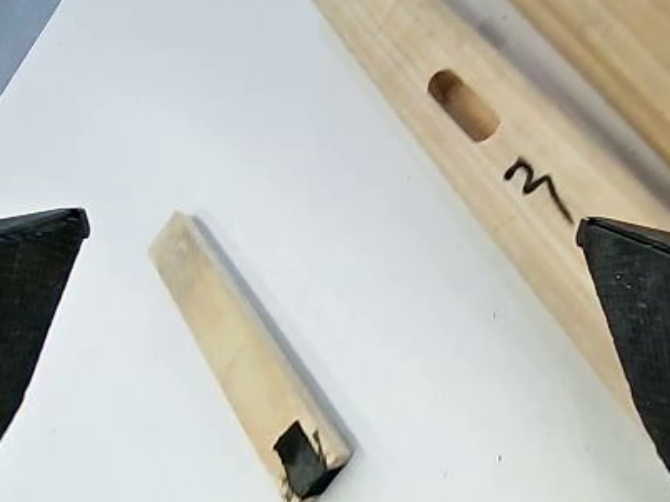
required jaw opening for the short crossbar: 27 millimeters
